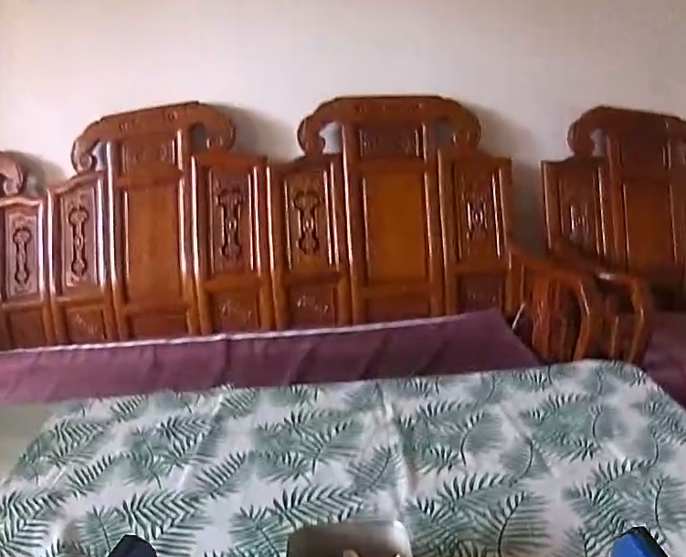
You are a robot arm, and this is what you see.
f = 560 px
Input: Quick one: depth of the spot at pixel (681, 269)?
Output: Approx. 160 cm
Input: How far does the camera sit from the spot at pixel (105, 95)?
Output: Approx. 159 cm
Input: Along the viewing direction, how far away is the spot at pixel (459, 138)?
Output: Approx. 159 cm
